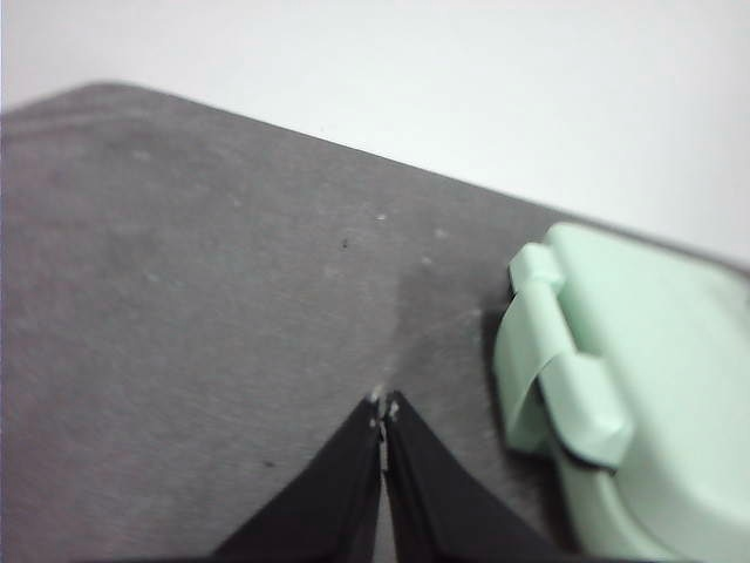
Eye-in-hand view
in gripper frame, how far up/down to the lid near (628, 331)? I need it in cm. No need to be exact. down 5cm
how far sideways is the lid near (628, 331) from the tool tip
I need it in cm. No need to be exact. right 13cm
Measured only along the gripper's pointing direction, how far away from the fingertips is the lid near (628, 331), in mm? ~141mm
